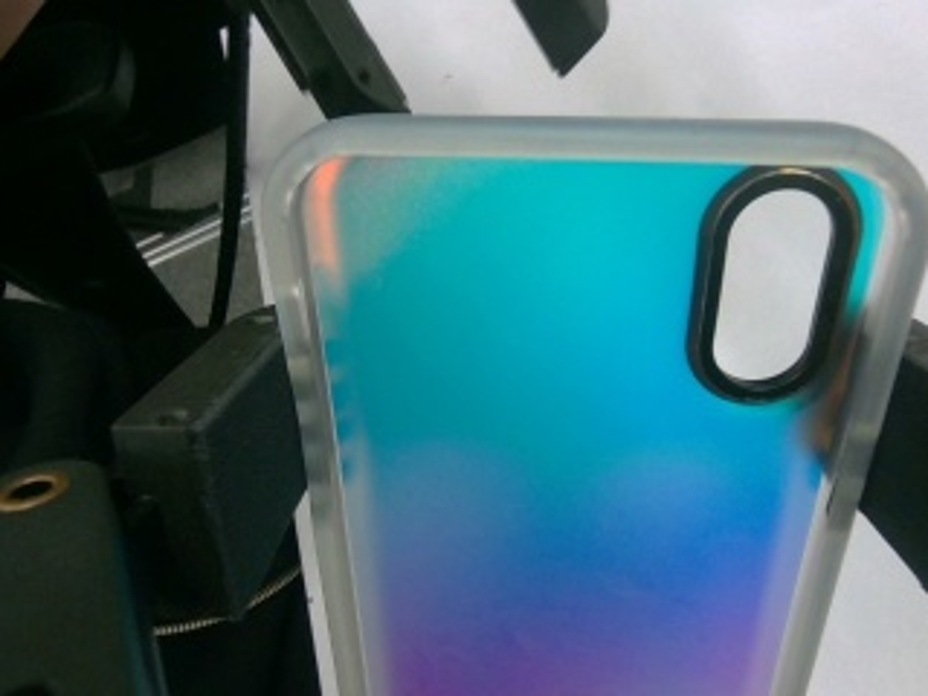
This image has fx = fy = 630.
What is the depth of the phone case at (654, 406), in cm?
8.5
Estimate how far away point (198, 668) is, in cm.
24.8
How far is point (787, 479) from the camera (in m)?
0.089
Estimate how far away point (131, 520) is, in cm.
6.7
